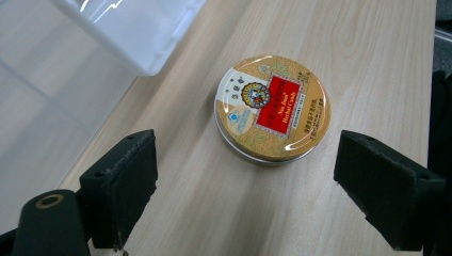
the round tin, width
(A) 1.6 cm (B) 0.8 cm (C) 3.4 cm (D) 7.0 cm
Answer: D
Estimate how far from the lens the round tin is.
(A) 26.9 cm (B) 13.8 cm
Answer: B
